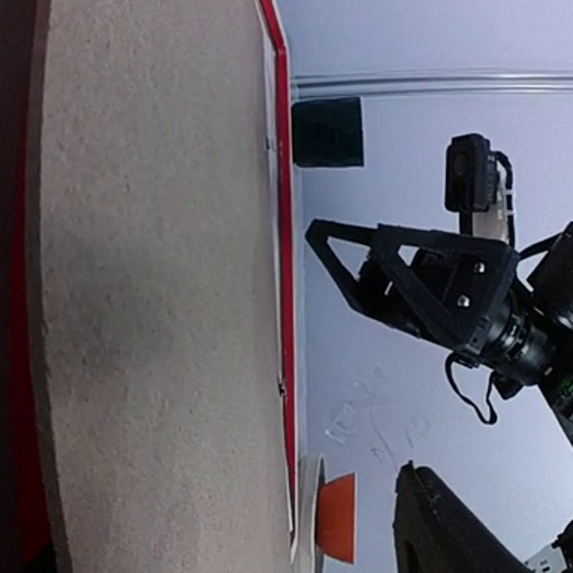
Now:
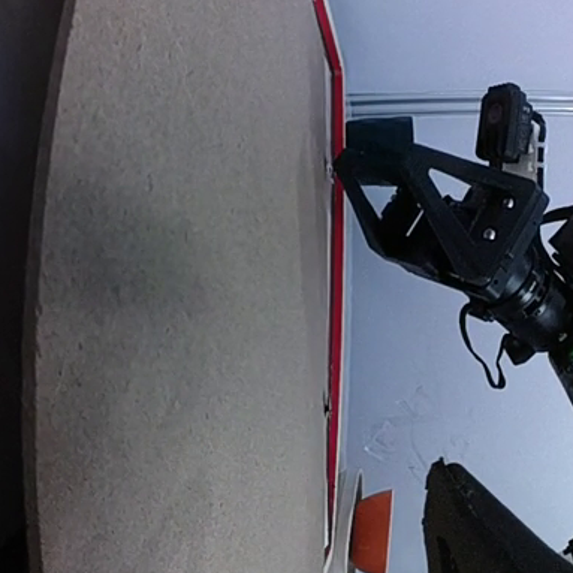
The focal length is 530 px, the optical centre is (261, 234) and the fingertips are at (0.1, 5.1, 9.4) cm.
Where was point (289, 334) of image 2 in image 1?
[249, 317]
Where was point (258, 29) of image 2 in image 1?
[206, 14]
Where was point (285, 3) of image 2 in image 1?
out of view
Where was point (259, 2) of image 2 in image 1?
out of view
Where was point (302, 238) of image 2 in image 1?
[253, 221]
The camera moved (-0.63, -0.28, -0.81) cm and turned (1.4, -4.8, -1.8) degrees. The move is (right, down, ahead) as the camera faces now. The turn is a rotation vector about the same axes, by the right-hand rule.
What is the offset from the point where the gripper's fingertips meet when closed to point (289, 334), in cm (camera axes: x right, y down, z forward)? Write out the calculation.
In image 1: (249, 317)
Lens distortion: small
Corrected for the turn = (249, 317) rotated by (-1.4, 4.8, 1.8) degrees = (291, 331)
Shift in y = 331 - 334 = -3 px, too small to triangulate
Depth ≈ 22.3 cm
Right of the camera = (x - centre x) * depth / focal length = (289 - 261) * 22.3 / 530 = 1.2 cm
Down from the camera = (y - centre y) * depth / focal length = (334 - 234) * 22.3 / 530 = 4.2 cm
From the fingertips = (right, down, depth) - fingertips = (1.2, 4.2, 22.3) - (0.1, 5.1, 9.4) = (1.1, -0.9, 12.9) cm
Would closing now pinch that exact spot? no
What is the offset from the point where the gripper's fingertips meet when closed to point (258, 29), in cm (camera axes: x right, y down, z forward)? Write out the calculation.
In image 1: (206, 14)
Lens distortion: too large to triangulate
Depth ≈ 18.2 cm
Right of the camera ≈ -0.1 cm
Down from the camera ≈ -7.4 cm
From the fingertips = (right, down, depth) - fingertips = (-0.1, -7.4, 18.2) - (0.1, 5.1, 9.4) = (-0.2, -12.5, 8.8) cm
Would closing now pinch that exact spot? no
